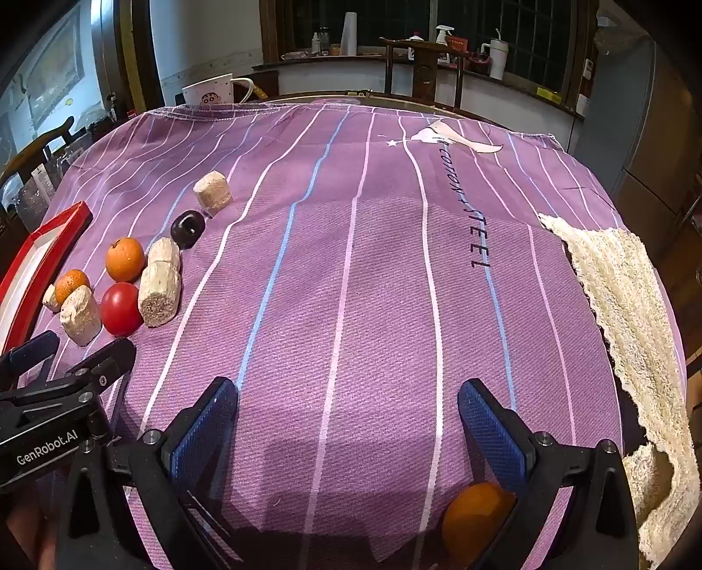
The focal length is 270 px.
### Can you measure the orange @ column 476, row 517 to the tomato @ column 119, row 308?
0.190 metres

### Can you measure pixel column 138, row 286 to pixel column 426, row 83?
1.404 metres

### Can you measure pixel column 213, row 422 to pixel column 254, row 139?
0.321 metres

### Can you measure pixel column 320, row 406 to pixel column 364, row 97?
0.785 metres

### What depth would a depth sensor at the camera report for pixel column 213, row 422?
0.082 metres

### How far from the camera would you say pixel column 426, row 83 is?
0.931 metres

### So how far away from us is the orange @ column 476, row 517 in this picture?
0.060 metres

